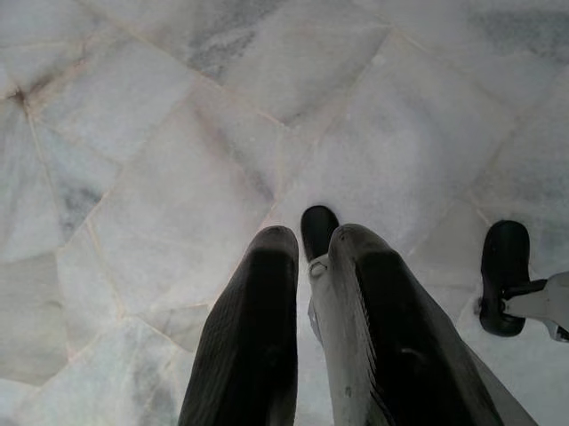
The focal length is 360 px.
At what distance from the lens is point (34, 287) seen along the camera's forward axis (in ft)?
2.34

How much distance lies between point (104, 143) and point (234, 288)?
728mm

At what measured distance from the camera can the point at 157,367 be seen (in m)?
0.69

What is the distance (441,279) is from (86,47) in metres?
0.80

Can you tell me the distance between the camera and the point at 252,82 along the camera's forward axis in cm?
66.5

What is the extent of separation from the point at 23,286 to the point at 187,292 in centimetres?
34.1

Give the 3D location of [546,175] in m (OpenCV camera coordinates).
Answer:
(0.449, -0.062, 0.618)

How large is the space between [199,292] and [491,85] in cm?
64.6

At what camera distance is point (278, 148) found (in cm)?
66.0

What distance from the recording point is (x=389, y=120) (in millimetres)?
641

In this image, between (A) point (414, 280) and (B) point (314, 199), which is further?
(B) point (314, 199)

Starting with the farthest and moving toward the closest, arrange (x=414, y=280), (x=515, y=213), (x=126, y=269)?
(x=126, y=269)
(x=515, y=213)
(x=414, y=280)

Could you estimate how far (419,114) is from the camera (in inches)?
25.04

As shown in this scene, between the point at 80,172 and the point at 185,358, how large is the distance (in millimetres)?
417

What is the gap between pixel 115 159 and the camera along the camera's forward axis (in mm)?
695

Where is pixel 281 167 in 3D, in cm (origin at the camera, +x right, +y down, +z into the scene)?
(-1.1, -8.1, 66.0)

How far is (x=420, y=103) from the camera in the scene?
0.64 m

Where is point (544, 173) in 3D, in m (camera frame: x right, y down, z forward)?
(0.446, -0.066, 0.618)

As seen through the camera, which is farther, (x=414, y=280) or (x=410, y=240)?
(x=410, y=240)

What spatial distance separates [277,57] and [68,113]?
1.397 ft

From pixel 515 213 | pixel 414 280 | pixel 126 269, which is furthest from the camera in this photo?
pixel 126 269

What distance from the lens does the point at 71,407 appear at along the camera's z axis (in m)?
0.71
